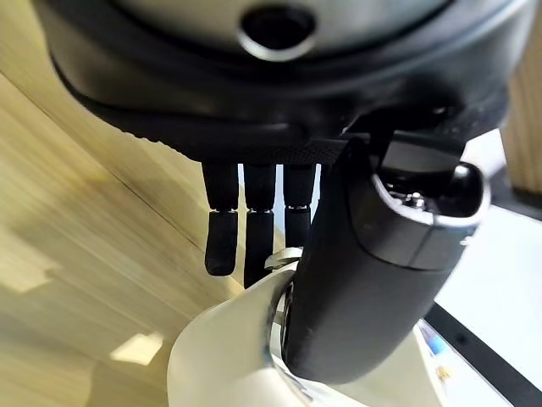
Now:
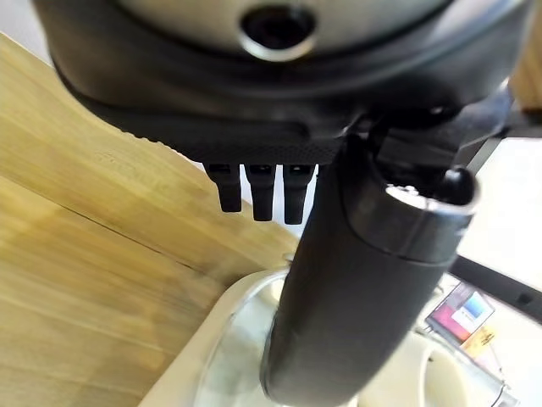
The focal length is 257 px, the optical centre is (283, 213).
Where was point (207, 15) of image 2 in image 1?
on the gripper
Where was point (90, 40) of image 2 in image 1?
on the gripper
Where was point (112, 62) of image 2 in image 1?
on the gripper
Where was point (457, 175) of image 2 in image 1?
on the gripper
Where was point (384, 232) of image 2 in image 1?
on the gripper
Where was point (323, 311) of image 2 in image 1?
on the gripper
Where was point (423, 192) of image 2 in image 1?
on the gripper
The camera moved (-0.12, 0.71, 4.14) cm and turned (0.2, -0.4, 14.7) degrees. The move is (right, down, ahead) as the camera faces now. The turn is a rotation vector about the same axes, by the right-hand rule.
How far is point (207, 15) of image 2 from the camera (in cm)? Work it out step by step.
In image 1: it moves with the camera, so can't triangulate
Depth: about 3.7 cm
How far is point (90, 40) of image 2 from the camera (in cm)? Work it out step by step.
In image 1: it moves with the camera, so can't triangulate
Depth: about 4.1 cm
